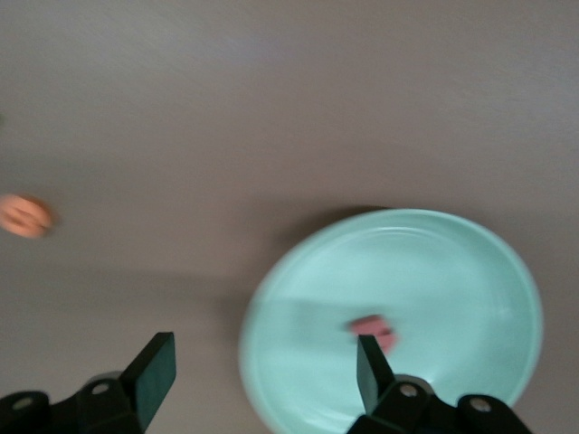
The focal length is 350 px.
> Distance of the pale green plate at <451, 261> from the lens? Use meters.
0.240 m.
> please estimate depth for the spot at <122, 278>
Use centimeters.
24.5 cm.
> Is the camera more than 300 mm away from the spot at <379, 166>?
No.
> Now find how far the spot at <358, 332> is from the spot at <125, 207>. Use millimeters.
185 mm.
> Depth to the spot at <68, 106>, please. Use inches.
8.5 in.
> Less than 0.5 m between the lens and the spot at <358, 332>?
Yes.
